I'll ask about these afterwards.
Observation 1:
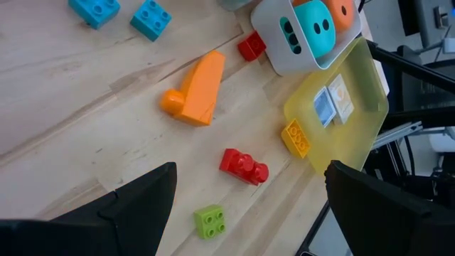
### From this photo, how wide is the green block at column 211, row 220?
Something like 0.036 m.

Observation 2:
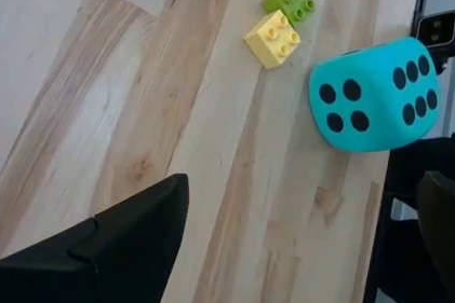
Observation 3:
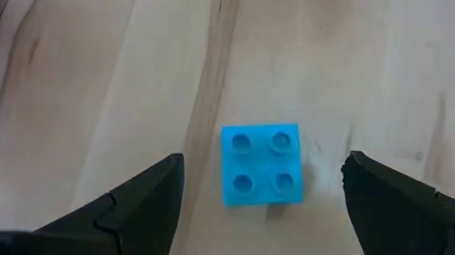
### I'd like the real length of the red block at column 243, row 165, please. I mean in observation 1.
0.070 m or so.

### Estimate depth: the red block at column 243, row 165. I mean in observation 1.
0.298 m from the camera.

